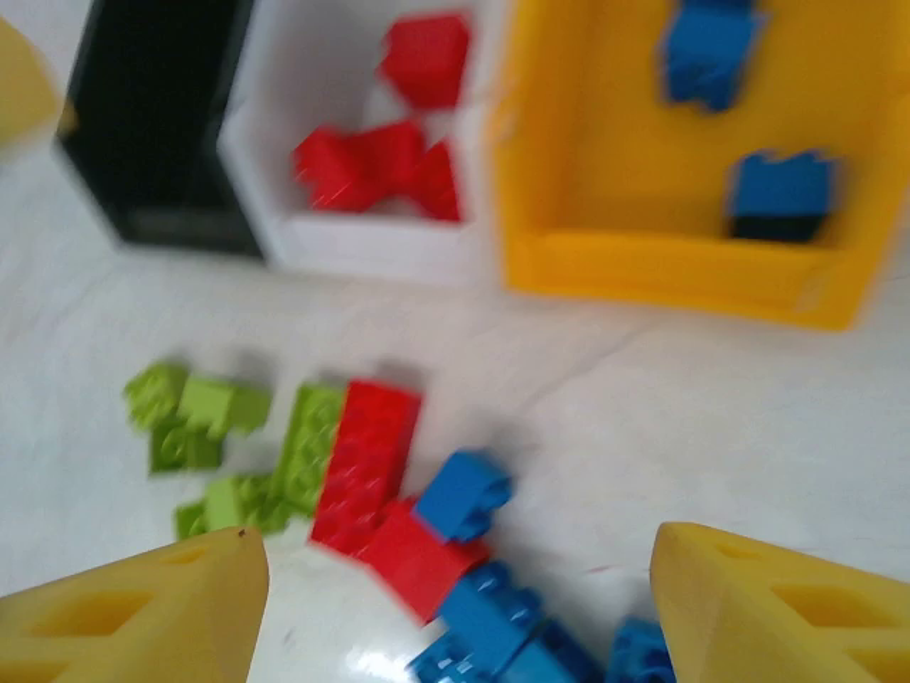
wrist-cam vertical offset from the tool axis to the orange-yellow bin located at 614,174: 3.1 centimetres up
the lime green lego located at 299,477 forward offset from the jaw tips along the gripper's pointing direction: 14.9 centimetres
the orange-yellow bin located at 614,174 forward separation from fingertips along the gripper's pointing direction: 18.3 centimetres
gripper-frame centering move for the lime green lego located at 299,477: 7.6 centimetres left, then 10.8 centimetres down
